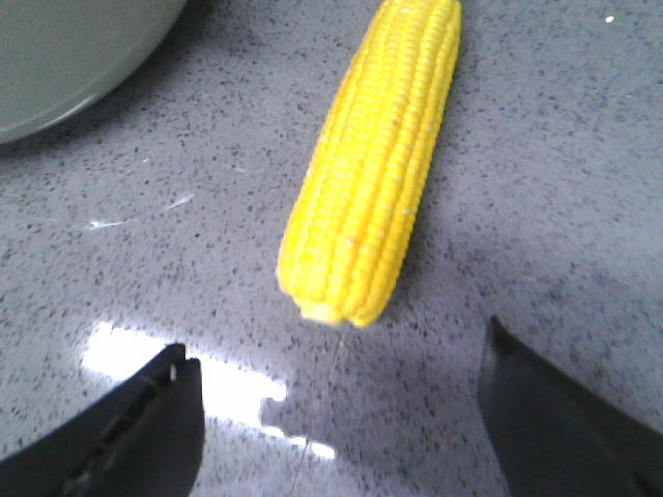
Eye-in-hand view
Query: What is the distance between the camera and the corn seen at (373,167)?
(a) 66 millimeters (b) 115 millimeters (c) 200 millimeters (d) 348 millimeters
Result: c
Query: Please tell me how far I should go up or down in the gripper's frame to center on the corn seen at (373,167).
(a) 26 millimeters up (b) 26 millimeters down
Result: a
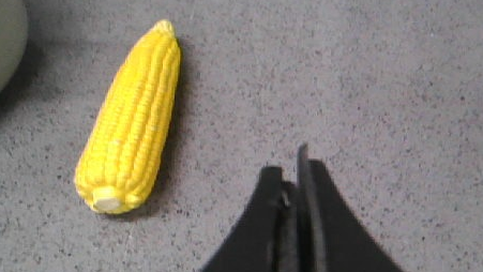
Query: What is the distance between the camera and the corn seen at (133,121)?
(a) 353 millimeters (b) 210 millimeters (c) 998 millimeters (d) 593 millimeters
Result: a
